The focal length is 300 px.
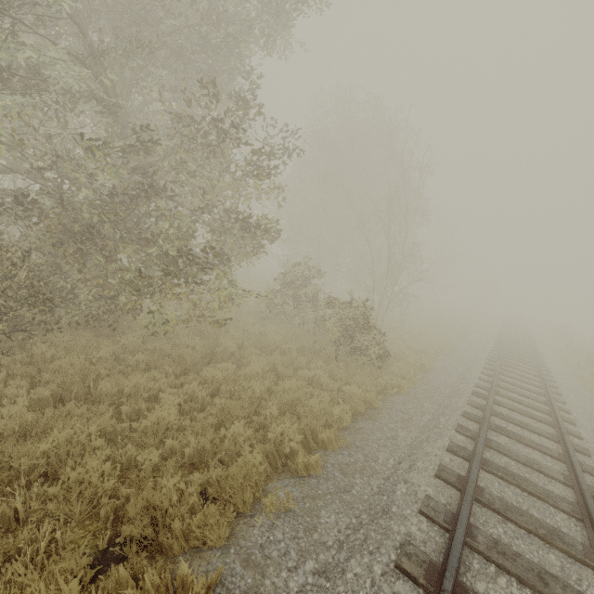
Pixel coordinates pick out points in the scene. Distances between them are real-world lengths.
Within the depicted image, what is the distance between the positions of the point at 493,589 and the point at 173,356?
272 inches

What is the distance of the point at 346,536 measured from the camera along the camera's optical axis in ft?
11.7

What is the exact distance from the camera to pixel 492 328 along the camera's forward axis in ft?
88.6

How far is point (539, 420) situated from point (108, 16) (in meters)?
16.5

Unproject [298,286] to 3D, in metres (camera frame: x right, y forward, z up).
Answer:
(0.06, 13.70, 0.49)

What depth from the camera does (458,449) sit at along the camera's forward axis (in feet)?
18.4

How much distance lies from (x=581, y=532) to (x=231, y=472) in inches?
201

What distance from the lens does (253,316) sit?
45.5 feet

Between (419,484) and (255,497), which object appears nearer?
(255,497)

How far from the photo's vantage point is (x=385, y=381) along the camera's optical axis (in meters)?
8.82

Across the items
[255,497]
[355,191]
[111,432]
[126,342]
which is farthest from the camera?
[355,191]

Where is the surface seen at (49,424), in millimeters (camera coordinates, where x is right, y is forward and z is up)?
(-3709, 4453, -1913)

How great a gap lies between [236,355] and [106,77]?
7.85m

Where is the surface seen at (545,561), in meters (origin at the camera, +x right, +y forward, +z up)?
(3.07, 3.67, -3.27)

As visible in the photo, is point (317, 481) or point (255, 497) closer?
point (255, 497)

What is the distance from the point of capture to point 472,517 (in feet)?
13.5

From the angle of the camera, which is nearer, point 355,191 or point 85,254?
point 85,254

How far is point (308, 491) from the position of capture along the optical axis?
13.6 feet

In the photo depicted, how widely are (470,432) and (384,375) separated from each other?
3.43 metres

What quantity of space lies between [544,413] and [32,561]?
11.3 metres

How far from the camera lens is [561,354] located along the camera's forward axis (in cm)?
1981

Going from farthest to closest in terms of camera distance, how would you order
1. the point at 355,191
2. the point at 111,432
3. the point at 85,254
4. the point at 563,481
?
1. the point at 355,191
2. the point at 85,254
3. the point at 563,481
4. the point at 111,432

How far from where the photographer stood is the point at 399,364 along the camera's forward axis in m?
10.9
